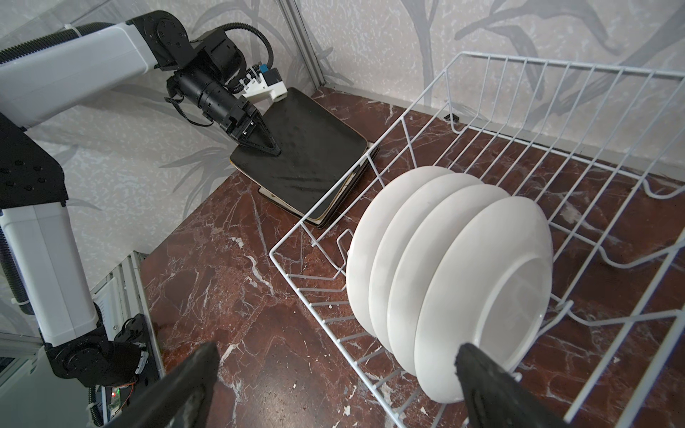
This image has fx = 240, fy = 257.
In a straight line, how far is the round plate near (486, 300) from the fingertips, in inches? Leave out the unit.
6.1
How far are the fingers' ends from the larger white plate near (381, 210), in inches? Leave out the unit.
6.0
